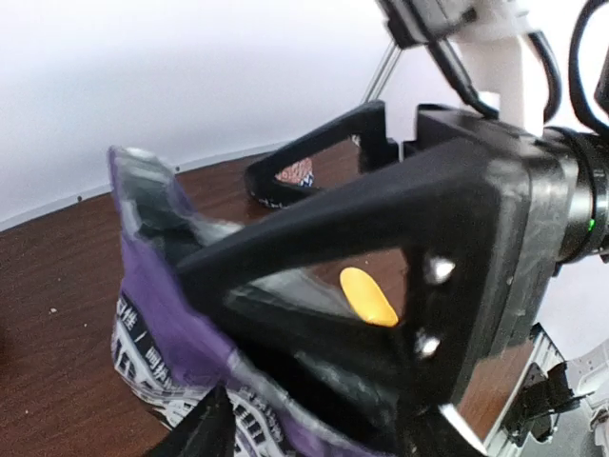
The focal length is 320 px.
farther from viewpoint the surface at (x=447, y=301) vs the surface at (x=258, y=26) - the surface at (x=258, y=26)
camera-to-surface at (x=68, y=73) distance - 305 mm
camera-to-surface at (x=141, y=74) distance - 388 mm
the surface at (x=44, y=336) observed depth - 302 mm
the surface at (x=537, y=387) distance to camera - 465 mm
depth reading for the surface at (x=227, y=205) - 546 mm
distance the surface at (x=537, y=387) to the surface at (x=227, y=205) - 677 mm
